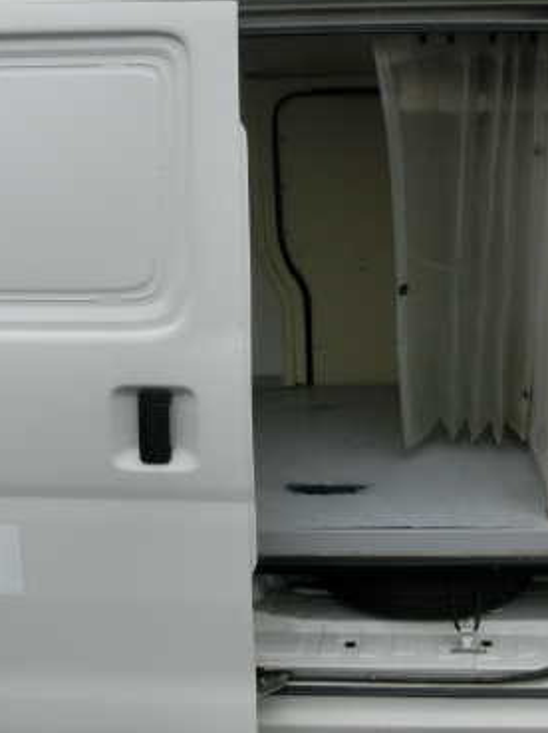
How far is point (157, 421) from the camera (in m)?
1.571
